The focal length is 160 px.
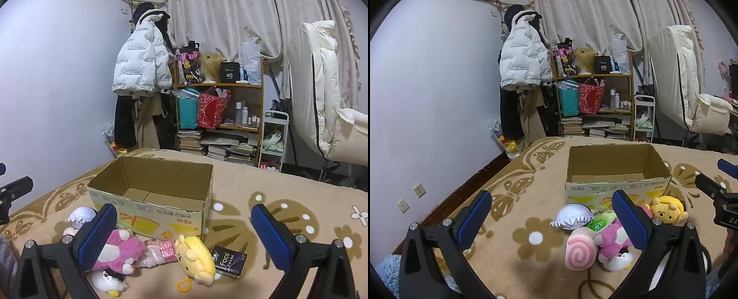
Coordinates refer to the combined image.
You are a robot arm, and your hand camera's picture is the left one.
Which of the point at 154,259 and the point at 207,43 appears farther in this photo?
the point at 207,43

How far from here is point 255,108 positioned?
4.039ft

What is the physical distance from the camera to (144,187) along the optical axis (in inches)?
16.88

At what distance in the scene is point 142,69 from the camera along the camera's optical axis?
0.98 metres

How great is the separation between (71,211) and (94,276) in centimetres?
26.1

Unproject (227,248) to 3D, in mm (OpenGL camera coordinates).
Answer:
(79, -178, -239)

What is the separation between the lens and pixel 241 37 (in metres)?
1.02

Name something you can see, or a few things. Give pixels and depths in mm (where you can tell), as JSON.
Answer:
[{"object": "small white penguin plush", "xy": [108, 280], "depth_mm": 164}, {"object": "open cardboard box", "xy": [156, 191], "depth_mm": 422}, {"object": "pink wrapped packet", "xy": [164, 251], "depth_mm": 235}, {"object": "black tissue pack", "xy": [229, 262], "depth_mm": 211}, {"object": "yellow dog plush", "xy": [197, 259], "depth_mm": 182}, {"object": "white chair", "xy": [339, 122]}]

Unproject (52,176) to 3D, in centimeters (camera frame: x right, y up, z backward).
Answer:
(-107.8, -20.1, -96.2)

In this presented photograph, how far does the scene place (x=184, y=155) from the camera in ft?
2.30

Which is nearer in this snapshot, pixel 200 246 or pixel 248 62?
pixel 200 246

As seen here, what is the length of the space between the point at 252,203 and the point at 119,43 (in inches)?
67.89

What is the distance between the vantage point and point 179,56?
1.10m

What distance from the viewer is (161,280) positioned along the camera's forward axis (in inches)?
7.88

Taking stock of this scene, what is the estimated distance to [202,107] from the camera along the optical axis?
114.3 centimetres

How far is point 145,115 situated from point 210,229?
1.16 metres

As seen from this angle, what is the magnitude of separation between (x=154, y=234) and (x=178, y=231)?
0.205 ft

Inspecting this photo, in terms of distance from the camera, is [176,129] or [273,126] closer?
[273,126]
